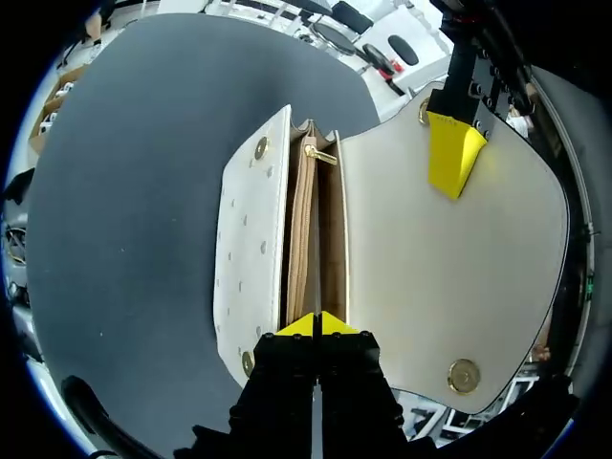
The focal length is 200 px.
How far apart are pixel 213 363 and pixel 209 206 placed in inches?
7.21

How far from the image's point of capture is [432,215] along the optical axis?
101 mm

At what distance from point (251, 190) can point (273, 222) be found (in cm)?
4.4

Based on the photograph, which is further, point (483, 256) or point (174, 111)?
point (174, 111)

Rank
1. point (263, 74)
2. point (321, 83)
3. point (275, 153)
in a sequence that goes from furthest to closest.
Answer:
point (321, 83) → point (263, 74) → point (275, 153)

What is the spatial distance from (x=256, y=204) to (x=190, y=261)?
121 mm

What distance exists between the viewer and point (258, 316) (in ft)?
0.353

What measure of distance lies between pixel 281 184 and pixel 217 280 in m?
0.125

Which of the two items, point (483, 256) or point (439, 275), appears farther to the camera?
point (439, 275)

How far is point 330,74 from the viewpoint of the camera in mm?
380

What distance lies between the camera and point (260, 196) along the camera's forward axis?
12.5cm

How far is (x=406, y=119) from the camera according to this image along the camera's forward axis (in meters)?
0.109

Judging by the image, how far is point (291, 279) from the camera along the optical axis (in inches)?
4.11

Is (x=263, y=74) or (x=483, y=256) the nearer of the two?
(x=483, y=256)

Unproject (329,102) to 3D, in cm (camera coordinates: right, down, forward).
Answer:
(2.5, -28.2, 35.6)

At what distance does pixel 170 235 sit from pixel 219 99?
202mm

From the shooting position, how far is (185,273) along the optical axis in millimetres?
179

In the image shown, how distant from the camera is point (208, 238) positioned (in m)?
0.201

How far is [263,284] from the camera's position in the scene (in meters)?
0.108

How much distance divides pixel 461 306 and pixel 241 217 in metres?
0.156

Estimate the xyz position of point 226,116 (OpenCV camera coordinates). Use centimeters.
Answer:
(-12.6, -16.8, 22.3)

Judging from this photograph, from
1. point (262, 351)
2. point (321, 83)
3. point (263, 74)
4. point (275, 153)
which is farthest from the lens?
point (321, 83)

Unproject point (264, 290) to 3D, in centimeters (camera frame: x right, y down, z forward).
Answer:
(-2.9, 2.9, 10.6)
